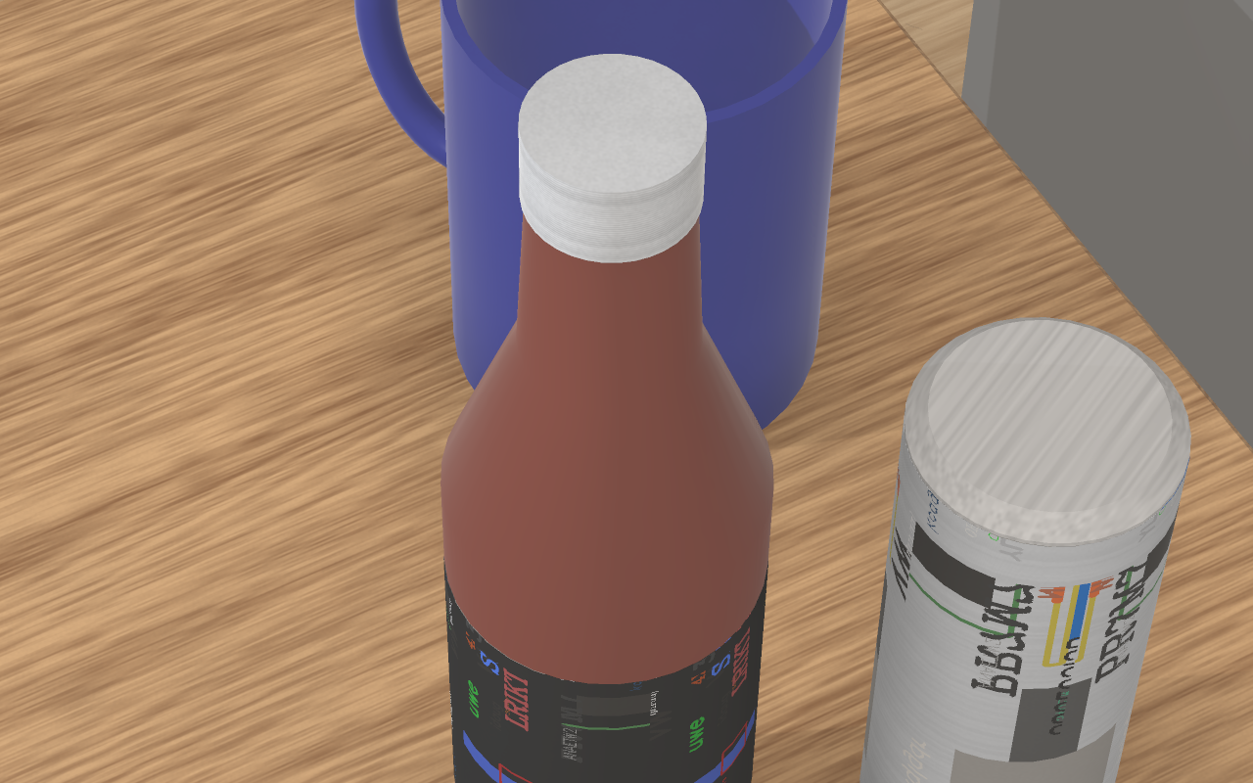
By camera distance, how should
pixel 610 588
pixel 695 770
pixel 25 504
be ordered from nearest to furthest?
1. pixel 610 588
2. pixel 695 770
3. pixel 25 504

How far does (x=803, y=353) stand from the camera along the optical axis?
808mm

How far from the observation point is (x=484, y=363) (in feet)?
2.632

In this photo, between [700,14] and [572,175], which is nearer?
[572,175]

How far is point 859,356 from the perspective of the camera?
32.47 inches

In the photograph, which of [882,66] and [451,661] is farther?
[882,66]

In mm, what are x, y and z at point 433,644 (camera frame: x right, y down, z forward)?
(-43, 56, 772)

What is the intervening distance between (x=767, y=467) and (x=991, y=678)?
0.073 metres

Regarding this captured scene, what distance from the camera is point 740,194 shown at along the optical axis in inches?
29.03

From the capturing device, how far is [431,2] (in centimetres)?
89.5

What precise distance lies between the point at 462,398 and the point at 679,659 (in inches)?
7.82

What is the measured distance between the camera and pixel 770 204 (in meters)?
0.747

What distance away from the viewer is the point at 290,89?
0.876 metres

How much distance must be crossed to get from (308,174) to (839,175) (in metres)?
0.130

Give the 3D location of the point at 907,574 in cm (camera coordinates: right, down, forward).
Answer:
(5.3, 3.5, 66.5)

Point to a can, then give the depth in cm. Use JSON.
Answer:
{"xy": [1023, 557], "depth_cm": 63.5}

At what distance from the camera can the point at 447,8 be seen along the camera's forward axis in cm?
73.5

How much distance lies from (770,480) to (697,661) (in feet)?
0.117
